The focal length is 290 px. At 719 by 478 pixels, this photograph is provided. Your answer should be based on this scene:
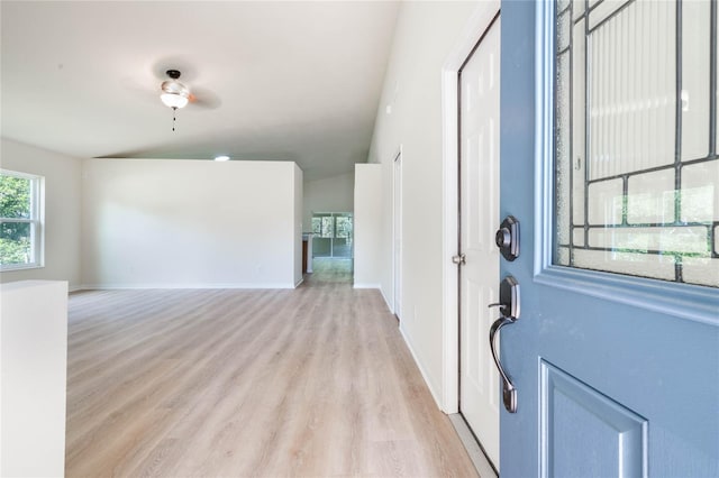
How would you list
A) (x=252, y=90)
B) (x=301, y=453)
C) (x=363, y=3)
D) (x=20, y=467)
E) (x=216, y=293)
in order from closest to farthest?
(x=20, y=467) → (x=301, y=453) → (x=363, y=3) → (x=252, y=90) → (x=216, y=293)

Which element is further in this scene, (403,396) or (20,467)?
(403,396)

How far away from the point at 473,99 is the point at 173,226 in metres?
6.19

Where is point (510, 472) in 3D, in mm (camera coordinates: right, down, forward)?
(338, 524, 659)

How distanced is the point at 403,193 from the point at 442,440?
2140mm

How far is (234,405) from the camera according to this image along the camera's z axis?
188cm

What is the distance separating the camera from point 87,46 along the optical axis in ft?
9.95

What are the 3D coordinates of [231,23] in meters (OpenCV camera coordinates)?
(-1.30, -2.21, 3.01)

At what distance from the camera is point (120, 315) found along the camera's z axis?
3.98 m

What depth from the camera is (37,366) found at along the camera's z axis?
87 centimetres

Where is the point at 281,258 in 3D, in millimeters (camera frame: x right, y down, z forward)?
(-1614, 406, 6082)

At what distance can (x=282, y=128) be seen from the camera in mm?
5680

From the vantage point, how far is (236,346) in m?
2.89

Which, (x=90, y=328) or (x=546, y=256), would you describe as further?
(x=90, y=328)

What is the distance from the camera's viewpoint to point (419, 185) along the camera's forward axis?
237 centimetres

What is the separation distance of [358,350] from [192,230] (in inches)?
190

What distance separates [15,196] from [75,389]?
15.5ft

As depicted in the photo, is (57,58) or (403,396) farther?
(57,58)

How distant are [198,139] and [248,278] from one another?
2924mm

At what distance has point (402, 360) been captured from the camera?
2521 millimetres

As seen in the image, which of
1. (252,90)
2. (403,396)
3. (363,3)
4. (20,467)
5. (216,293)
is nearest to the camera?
(20,467)

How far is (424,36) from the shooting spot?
7.20 ft

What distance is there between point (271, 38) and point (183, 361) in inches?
135
